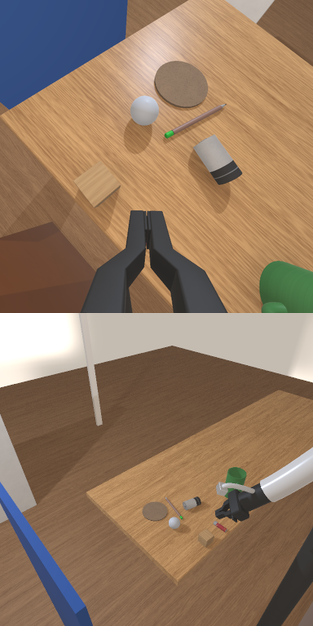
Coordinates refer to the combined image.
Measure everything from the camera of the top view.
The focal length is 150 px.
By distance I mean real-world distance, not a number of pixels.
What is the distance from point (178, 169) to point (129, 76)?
0.562 feet

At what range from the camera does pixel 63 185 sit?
178 millimetres

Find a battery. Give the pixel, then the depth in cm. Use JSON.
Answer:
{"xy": [217, 160], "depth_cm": 20.8}

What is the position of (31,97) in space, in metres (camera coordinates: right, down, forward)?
(-0.179, -0.085, 0.197)

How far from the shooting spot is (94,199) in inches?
5.95

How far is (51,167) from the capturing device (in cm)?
18.0

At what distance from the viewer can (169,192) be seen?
211 millimetres

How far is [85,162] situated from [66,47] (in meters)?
0.480

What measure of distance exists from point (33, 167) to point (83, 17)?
97.6 centimetres

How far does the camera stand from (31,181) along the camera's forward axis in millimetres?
945

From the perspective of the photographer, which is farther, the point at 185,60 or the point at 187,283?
the point at 185,60

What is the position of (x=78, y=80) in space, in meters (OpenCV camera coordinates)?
(-0.122, -0.119, 0.223)

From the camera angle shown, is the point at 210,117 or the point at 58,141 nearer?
the point at 58,141

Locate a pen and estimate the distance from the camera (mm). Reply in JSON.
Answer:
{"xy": [194, 121], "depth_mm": 244}

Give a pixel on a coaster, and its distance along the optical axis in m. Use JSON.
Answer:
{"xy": [181, 84], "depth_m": 0.264}

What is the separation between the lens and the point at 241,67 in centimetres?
31.6

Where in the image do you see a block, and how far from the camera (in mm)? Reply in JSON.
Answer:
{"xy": [97, 184], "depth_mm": 156}

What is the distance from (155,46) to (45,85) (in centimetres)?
43.3

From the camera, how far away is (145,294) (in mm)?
954

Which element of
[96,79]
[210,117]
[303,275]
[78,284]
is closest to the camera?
[303,275]

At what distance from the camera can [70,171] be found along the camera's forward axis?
185mm

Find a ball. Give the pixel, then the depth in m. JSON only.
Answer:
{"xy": [144, 110], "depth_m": 0.195}
